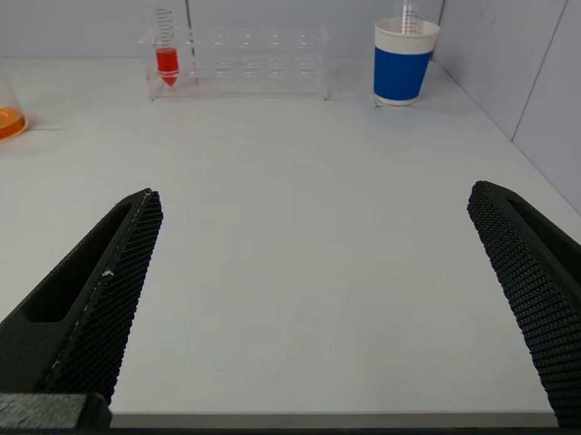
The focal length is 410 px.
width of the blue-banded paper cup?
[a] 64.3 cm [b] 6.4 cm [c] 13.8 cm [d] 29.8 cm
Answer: b
